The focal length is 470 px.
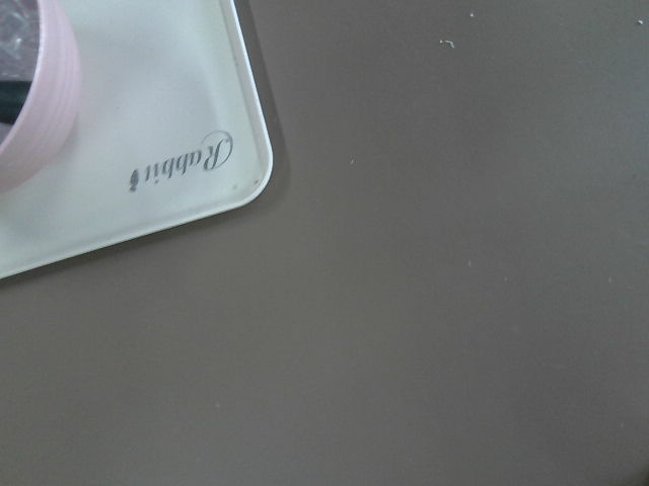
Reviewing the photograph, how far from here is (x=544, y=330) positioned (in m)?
0.327

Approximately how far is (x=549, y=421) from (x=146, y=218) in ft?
1.058

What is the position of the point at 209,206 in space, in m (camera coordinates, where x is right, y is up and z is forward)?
(-0.086, 0.030, 0.349)

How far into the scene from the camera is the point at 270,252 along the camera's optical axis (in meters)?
0.351

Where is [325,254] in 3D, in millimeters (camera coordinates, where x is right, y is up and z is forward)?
(0, -6, 346)

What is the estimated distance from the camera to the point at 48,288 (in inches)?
14.52

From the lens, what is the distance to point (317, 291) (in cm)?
34.5

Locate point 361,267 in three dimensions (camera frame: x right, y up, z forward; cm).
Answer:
(2.7, -1.6, 34.3)

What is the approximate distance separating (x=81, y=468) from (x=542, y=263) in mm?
373

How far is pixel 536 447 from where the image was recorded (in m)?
0.323

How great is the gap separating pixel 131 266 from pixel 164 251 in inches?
1.15

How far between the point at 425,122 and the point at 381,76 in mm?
47

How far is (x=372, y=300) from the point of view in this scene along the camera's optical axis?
34.1 centimetres

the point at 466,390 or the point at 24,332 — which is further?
the point at 24,332

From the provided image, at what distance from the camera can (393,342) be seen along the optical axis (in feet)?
1.107

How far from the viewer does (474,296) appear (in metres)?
0.333

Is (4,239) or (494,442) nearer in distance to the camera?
(494,442)

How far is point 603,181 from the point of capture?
32.7cm

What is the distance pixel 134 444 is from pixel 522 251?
12.56 inches

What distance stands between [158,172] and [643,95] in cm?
35.2
